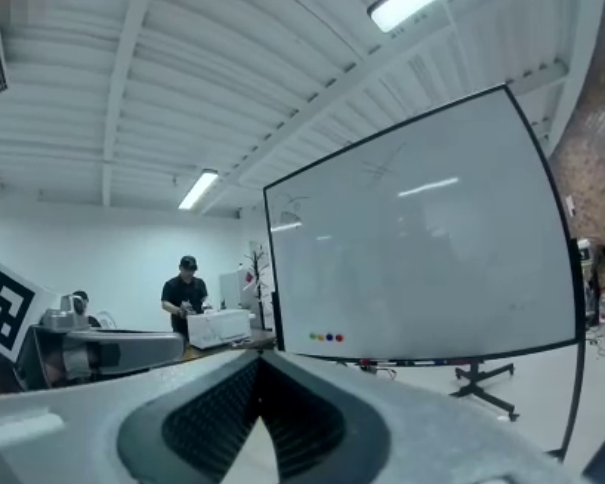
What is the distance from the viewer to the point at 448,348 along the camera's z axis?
2.254ft

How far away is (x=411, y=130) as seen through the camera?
31.48 inches

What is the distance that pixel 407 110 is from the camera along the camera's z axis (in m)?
2.403

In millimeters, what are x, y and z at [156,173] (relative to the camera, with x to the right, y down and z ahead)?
(-1996, -959, 2605)

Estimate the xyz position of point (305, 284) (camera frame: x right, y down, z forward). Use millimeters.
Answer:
(16, 197, 1023)

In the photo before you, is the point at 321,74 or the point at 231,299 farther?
the point at 231,299

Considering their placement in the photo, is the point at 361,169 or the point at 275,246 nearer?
the point at 361,169

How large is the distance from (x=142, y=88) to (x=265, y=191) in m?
1.525

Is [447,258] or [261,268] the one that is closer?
[447,258]

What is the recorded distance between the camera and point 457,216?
712mm

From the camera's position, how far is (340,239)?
3.101ft

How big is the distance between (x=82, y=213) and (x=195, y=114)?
2444mm

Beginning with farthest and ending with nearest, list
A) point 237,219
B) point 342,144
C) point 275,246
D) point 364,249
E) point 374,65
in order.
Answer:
point 237,219, point 342,144, point 374,65, point 275,246, point 364,249

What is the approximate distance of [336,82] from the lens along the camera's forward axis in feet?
6.113

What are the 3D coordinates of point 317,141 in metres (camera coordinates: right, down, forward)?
(0.218, -1.308, 2.802)

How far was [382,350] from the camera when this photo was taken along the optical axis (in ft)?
2.659

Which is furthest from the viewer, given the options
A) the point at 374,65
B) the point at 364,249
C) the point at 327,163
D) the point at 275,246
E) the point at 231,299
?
the point at 231,299

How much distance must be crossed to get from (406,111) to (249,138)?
1.918 m

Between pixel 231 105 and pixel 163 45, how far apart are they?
85.6cm

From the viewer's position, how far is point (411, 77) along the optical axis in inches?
74.97

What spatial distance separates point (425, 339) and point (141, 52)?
2.364 meters

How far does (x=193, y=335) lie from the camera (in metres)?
1.592

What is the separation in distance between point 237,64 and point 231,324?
2.127 m
